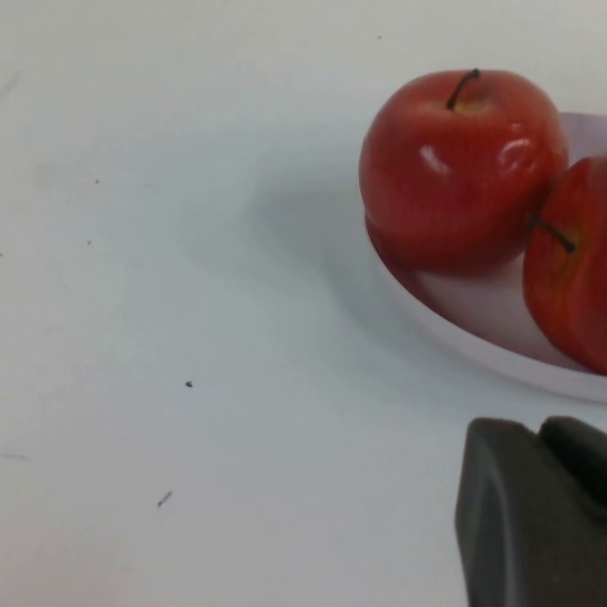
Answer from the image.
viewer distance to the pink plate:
307 millimetres.
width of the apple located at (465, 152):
77 millimetres.
